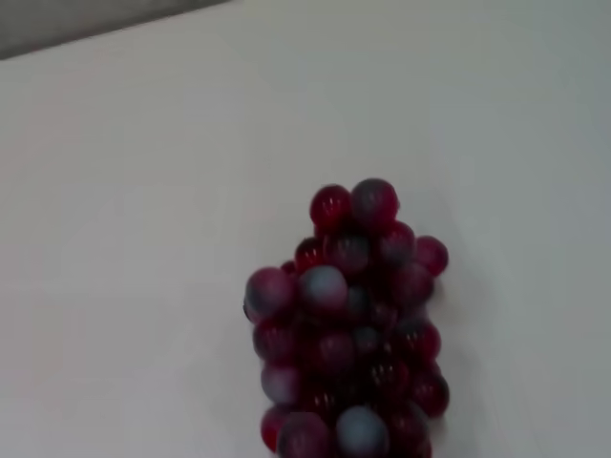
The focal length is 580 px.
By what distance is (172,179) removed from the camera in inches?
12.15

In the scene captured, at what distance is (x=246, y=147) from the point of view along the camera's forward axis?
0.314 m

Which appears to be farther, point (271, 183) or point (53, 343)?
point (271, 183)

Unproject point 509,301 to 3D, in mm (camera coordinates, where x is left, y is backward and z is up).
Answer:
(-84, -234, -28)

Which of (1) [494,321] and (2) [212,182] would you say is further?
(2) [212,182]

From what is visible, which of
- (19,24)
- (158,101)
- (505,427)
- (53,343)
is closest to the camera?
(505,427)

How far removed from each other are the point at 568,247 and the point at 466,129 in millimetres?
82

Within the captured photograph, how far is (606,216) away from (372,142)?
113 mm

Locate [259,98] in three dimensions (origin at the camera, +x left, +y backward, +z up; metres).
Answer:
(0.023, -0.338, 0.077)

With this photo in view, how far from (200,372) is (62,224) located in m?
0.121

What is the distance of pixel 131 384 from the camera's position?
0.785 ft

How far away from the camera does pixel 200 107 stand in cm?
34.1

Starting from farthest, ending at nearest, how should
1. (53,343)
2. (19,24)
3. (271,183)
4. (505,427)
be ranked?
(19,24) → (271,183) → (53,343) → (505,427)

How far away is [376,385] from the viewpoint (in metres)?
0.187

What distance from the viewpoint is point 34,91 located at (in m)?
0.380

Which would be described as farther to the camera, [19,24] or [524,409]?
[19,24]

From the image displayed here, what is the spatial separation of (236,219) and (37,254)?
101mm

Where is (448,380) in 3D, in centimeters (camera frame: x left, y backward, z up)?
(-5.6, -21.8, -5.6)

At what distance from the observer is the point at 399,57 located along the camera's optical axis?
33.9 cm

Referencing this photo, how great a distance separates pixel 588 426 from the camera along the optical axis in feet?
0.658

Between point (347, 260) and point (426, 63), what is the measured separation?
18.0cm

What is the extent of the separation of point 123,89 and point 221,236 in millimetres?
145

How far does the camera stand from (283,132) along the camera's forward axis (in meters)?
0.317
